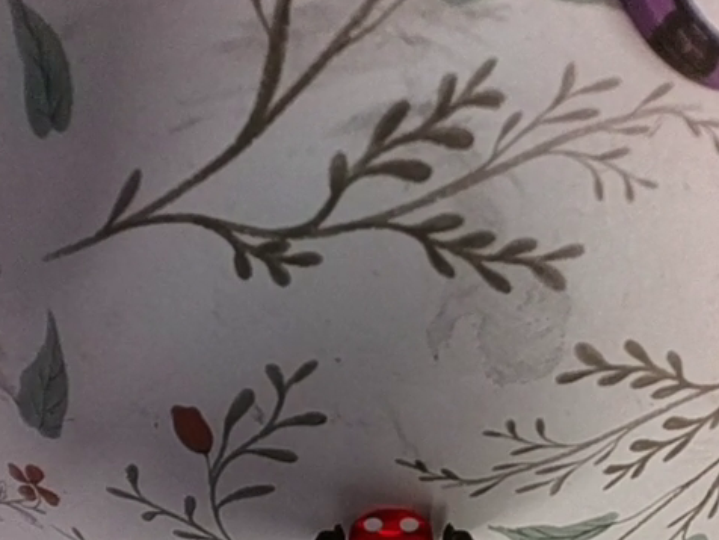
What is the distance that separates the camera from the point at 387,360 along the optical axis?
0.08 m

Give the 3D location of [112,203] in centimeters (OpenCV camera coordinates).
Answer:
(-3.8, -1.0, 7.4)

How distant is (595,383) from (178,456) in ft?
0.26

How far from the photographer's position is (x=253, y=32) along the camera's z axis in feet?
0.21

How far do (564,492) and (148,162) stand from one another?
0.313 ft

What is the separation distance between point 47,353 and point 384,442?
65 mm

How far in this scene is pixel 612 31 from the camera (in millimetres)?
60

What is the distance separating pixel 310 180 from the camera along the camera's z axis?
0.07m

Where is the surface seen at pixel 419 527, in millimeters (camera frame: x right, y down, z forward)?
(11, 49, 90)

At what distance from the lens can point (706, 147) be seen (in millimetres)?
64

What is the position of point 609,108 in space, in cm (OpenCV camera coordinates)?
(3.5, -2.3, 6.4)

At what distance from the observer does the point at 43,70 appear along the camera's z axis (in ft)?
0.22

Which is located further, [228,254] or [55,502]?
[55,502]

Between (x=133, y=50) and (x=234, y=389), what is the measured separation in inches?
2.22

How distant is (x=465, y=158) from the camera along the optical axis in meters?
0.07

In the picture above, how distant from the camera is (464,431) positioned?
8.5 centimetres

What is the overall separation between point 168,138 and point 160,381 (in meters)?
0.04

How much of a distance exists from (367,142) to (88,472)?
90 mm

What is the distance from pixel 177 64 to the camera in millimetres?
65

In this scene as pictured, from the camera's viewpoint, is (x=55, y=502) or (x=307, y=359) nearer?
(x=307, y=359)
